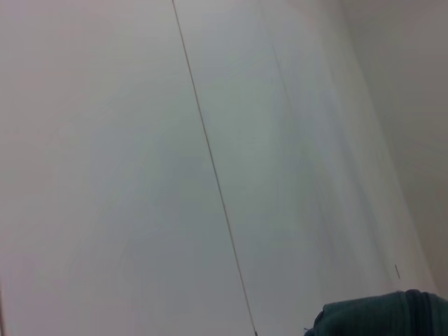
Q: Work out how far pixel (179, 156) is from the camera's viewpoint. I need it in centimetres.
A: 63.6 centimetres.
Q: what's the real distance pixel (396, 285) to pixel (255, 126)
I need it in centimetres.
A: 61.6 centimetres.
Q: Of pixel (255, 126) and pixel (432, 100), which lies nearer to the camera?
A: Pixel (255, 126).
